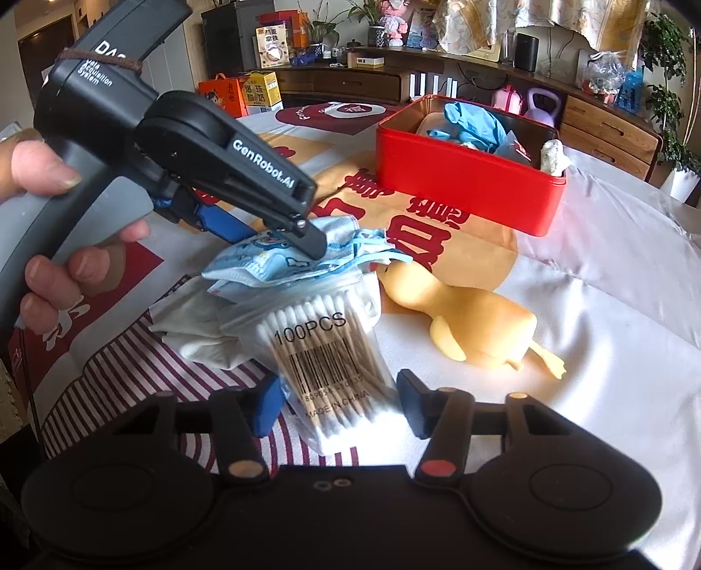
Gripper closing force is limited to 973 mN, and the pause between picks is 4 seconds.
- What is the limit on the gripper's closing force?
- The gripper's closing force is limited to 973 mN.
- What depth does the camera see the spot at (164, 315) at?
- 19.9 cm
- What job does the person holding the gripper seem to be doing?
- Picking up or sorting small items
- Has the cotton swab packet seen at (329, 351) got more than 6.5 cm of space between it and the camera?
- yes
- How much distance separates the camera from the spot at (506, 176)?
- 23.2 cm
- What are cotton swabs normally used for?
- Cleaning small areas or applying ointment
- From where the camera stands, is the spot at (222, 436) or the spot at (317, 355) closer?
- the spot at (222, 436)
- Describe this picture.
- A hand-held gripper is over a cloth-covered table with a packet of cotton swabs, a blue face mask, a yellow rubbery toy and an open red box, with cabinets and plants in the background.
